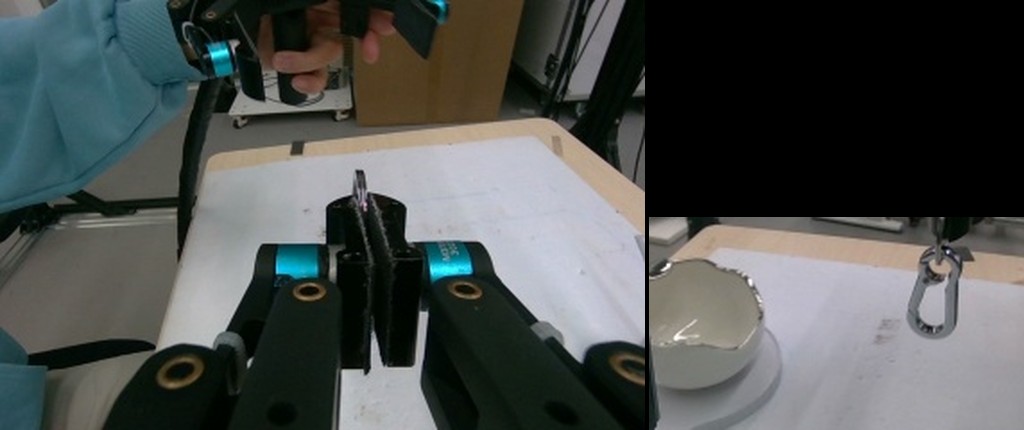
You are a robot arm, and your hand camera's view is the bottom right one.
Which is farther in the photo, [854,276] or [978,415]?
[854,276]

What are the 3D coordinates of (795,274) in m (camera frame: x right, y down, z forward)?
(-0.060, -0.070, 0.592)

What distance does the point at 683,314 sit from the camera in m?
0.421

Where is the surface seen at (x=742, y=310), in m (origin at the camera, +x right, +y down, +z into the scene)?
(-0.097, -0.013, 0.429)

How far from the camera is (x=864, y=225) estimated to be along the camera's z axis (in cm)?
215.5

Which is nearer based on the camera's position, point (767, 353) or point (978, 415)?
point (978, 415)

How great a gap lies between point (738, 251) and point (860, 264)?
193 mm

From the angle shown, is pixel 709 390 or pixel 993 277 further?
pixel 993 277

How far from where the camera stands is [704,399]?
38.2cm

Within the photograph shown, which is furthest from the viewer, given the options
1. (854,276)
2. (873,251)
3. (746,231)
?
(746,231)

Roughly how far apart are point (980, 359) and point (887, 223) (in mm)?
1752

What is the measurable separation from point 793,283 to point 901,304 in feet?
0.488

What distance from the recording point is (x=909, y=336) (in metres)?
0.484

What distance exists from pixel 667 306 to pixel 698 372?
0.094 metres

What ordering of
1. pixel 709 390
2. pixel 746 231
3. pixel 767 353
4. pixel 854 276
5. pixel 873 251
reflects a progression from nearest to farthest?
pixel 709 390
pixel 767 353
pixel 854 276
pixel 873 251
pixel 746 231

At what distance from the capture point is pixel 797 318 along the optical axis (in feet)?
1.668

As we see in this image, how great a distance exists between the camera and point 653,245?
1.994 meters

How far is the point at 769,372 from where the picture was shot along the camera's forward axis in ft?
1.357

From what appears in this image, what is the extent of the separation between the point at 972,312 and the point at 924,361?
116 millimetres

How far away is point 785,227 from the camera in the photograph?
6.990 ft

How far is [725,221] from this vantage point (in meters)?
2.182

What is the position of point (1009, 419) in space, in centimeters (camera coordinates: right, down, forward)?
(15.7, 8.7, 39.1)

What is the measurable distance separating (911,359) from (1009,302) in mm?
176
